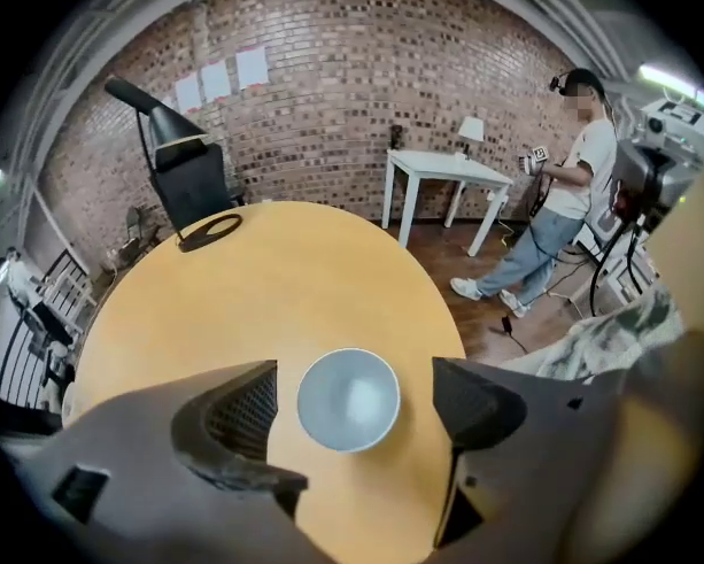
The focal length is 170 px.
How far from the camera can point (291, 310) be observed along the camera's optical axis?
0.26 metres

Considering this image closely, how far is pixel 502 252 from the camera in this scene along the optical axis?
1491mm

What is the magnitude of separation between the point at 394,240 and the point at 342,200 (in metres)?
1.28

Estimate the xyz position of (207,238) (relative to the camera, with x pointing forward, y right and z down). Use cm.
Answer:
(38.6, -39.4, -11.9)

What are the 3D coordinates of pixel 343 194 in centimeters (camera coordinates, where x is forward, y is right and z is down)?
(142.6, -7.2, -76.8)

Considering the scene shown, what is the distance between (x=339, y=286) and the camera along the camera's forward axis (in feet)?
0.94

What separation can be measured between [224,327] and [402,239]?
1.19 metres

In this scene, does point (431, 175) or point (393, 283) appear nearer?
point (393, 283)

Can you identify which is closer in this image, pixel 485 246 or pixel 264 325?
pixel 264 325

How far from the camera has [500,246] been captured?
60.90 inches

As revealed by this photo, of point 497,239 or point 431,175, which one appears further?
point 497,239

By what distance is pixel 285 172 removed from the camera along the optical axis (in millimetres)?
1200

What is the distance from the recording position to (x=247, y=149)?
3.286ft

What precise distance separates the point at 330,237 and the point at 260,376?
347 mm

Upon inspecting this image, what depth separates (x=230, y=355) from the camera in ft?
0.67

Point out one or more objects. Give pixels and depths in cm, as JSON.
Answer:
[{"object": "cup", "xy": [348, 399], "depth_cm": 15.7}]

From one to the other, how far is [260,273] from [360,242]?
0.693ft

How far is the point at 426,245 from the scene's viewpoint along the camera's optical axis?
59.59 inches
